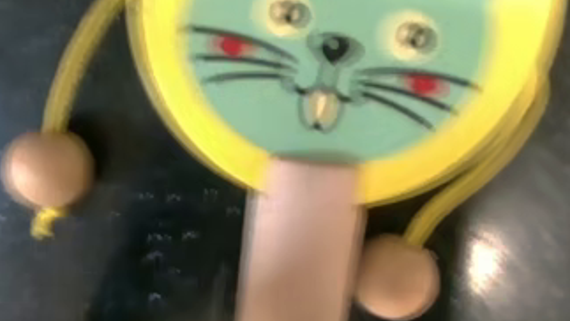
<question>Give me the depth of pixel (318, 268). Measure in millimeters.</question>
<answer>about 77 mm</answer>
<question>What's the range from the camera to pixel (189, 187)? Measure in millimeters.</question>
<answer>about 92 mm</answer>
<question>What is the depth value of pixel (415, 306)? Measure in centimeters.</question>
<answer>about 8.7 cm</answer>
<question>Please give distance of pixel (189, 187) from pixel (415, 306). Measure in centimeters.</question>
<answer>about 3.9 cm</answer>
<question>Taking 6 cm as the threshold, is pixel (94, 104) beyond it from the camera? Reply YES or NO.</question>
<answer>YES</answer>
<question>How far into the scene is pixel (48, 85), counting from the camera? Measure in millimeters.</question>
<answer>about 89 mm</answer>
